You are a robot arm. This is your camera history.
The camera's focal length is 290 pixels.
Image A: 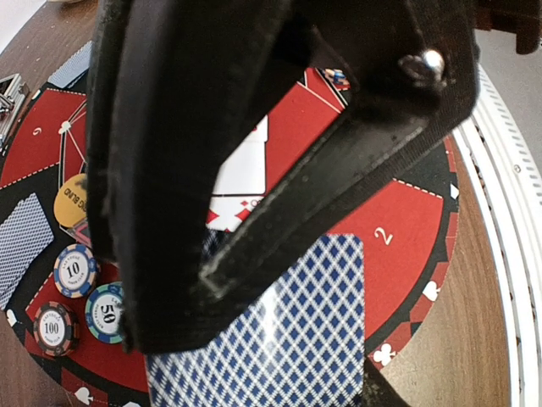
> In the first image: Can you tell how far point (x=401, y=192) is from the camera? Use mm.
about 216 mm
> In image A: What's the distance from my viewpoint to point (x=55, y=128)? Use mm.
about 226 mm
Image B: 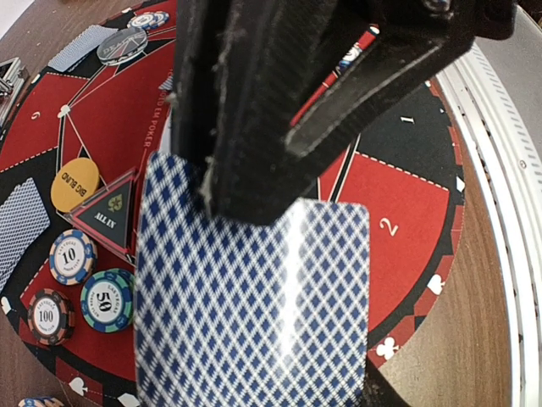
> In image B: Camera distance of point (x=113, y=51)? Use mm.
about 241 mm
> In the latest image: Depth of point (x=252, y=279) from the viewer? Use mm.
about 60 mm
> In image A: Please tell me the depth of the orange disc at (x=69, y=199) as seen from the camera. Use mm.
about 192 mm
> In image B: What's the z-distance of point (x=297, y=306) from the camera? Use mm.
about 63 mm
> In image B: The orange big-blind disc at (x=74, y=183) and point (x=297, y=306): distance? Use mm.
about 212 mm
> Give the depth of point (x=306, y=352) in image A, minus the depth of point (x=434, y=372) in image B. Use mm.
-95 mm
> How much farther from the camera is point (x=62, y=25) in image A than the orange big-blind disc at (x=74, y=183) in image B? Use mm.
134 mm
